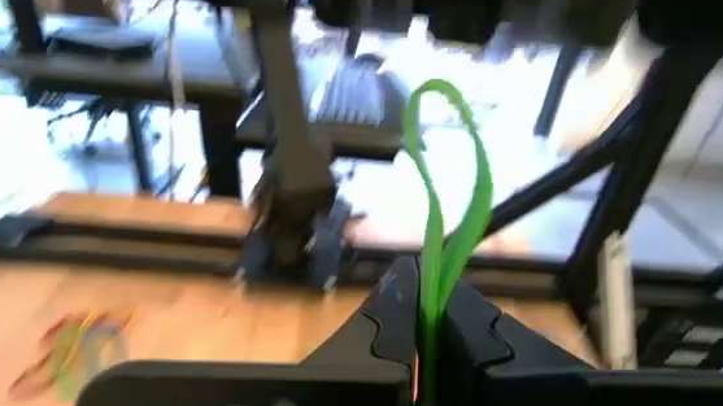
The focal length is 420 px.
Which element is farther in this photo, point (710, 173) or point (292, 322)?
point (710, 173)

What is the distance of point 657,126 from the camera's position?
1.291 feet

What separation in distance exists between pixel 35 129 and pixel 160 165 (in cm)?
115.0

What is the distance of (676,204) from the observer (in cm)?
280.3

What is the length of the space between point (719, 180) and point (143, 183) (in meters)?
4.02

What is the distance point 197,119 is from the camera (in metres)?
0.78

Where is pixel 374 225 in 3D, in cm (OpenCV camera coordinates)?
(2.0, 3.4, 64.8)

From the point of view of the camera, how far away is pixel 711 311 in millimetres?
521

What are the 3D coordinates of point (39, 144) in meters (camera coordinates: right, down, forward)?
(-2.047, -0.372, 2.646)

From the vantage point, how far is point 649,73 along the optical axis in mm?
383

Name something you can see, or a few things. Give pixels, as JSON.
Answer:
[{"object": "green rubber band", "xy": [432, 295]}]

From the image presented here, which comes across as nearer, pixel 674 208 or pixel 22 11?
pixel 22 11

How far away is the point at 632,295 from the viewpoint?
0.53m

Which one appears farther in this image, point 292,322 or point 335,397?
point 292,322

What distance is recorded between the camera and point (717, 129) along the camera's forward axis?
3.02 m

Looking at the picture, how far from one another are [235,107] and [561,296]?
602 millimetres

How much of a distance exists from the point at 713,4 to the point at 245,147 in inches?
29.14

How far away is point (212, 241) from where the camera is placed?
0.56m
